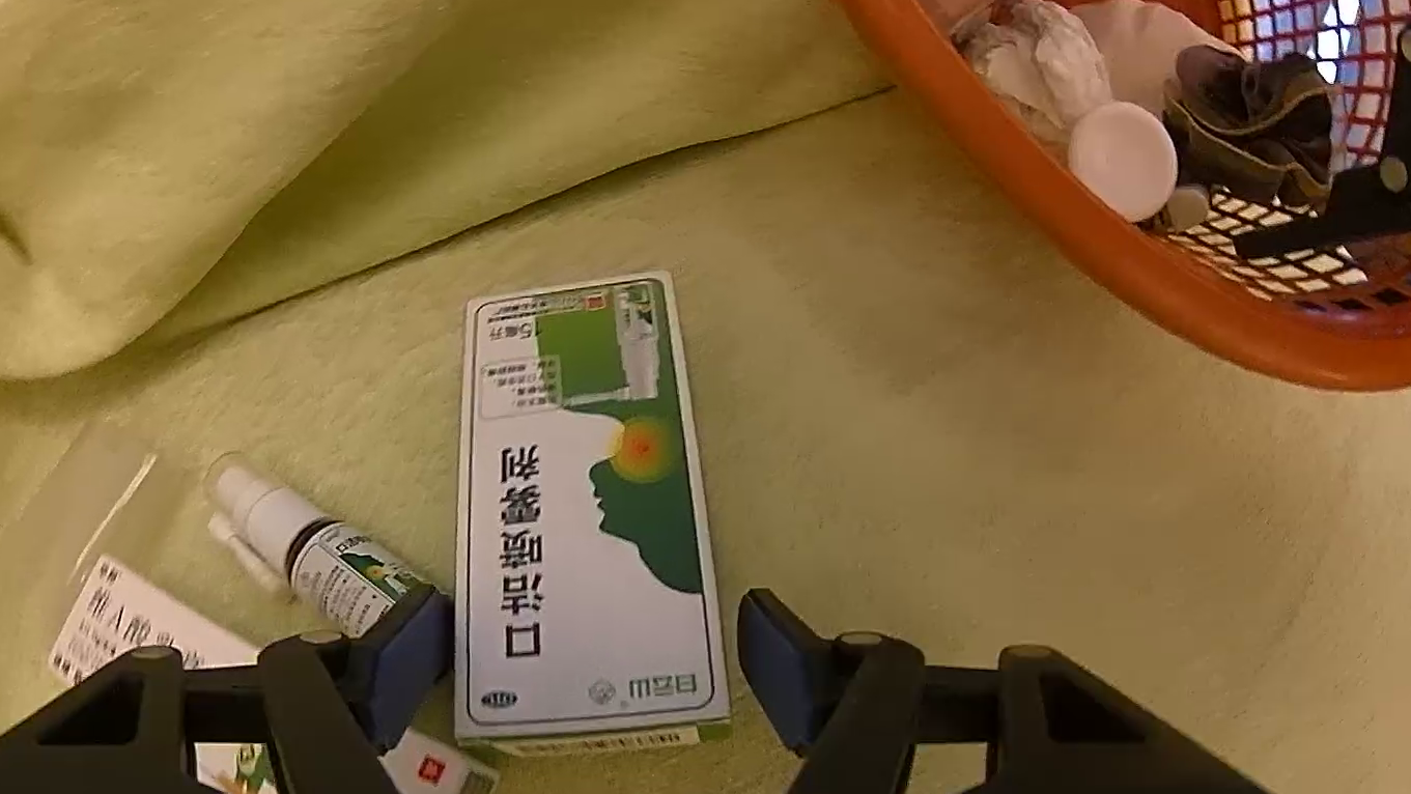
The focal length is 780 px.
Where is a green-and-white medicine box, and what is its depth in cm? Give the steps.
Pixel: (588, 505)
Edges: (457, 513), (704, 505)
Apparent span = sqrt((704 - 457)**2 + (513 - 505)**2) = 247 px
Physical span ~ 4.9 cm
Depth = focal length * physical span / apparent span = 780 * 4.9 / 247 = 15.5 cm
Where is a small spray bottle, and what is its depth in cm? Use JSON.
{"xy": [325, 561], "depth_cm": 17.5}
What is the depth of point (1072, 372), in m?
0.183
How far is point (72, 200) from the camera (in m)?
0.204
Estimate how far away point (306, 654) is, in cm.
9.6
